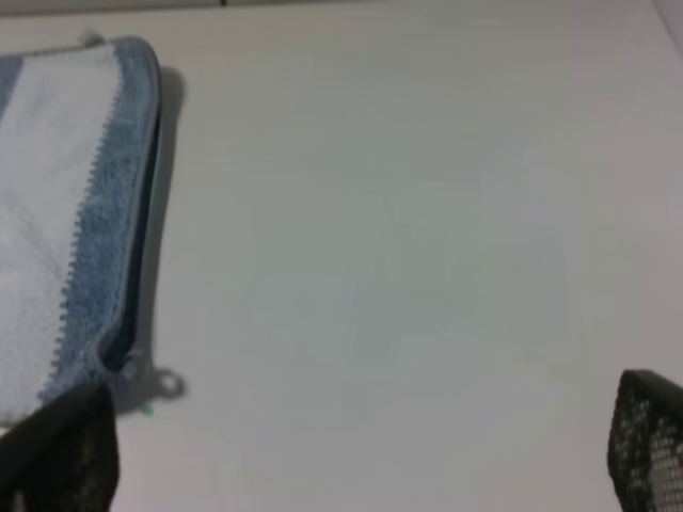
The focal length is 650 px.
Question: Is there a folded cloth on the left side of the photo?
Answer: Yes, a folded cloth is visible on the left side.

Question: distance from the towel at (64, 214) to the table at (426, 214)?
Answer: Just about 26.1 cm.

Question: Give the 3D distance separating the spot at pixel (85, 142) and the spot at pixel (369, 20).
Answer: Roughly 28.3 cm.

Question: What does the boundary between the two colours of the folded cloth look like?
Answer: A jagged, zigzag-like edge

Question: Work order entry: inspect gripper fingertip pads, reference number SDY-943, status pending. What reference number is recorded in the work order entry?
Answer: SDY-943

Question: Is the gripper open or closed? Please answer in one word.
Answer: Open

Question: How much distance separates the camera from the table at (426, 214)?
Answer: 48.4 cm or so.

